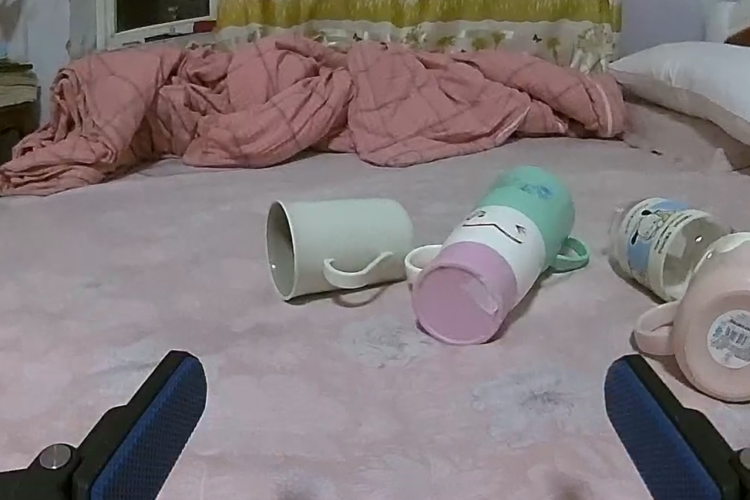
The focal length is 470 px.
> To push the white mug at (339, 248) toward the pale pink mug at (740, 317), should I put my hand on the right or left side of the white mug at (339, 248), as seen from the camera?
left
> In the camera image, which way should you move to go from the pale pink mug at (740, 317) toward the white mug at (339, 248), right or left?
left
